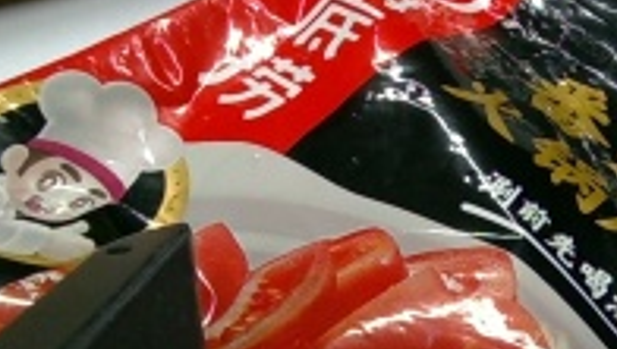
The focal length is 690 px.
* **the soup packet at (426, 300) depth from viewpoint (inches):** 4
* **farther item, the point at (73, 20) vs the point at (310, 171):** point at (73, 20)
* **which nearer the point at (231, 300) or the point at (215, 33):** point at (231, 300)
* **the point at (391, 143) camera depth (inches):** 5
